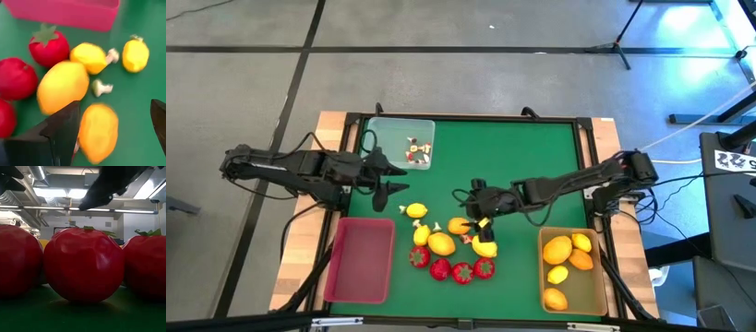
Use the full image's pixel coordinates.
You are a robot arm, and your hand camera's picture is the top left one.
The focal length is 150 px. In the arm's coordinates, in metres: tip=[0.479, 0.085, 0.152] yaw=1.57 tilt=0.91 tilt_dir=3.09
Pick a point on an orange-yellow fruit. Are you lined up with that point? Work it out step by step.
Orange-yellow fruit: pixel (98, 131)
Where the gripper would land if it went straight down: (102, 138)
Error right in the picture ≈ -0.005 m
Error up in the picture ≈ 0.009 m
Picture right, in the arm's axes = (cos(yaw), sin(yaw)) = (cos(1.57), sin(1.57)) = (0.001, 1.000)
Picture up, in the arm's axes = (-sin(yaw), cos(yaw)) = (-1.000, 0.001)
Move = error right · picture right + error up · picture up = -0.005 · (0.001, 1.000) + 0.009 · (-1.000, 0.001) = (-0.009, -0.005) m
Target = tip + move = (0.479, 0.085) + (-0.009, -0.005) = (0.470, 0.080) m
Length of the move = √((-0.009)² + (-0.005)²) = 0.010 m
Lined up (within 0.02 m)? 0.010 < 0.02, so yes
